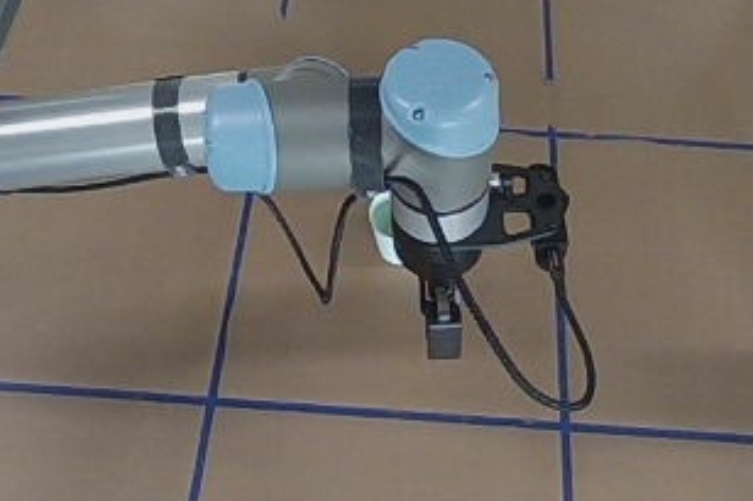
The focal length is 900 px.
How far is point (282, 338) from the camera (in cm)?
106.4
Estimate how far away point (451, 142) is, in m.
0.57
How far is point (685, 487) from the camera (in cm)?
96.8
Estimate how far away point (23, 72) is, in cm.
129.8
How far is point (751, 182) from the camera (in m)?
1.19
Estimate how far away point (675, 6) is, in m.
1.38
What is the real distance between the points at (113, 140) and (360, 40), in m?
0.66
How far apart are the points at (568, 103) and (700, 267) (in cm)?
28.9
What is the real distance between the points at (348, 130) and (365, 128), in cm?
1.1
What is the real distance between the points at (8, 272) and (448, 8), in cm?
71.9
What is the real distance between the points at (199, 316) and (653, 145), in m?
0.64
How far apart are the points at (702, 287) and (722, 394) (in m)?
0.14
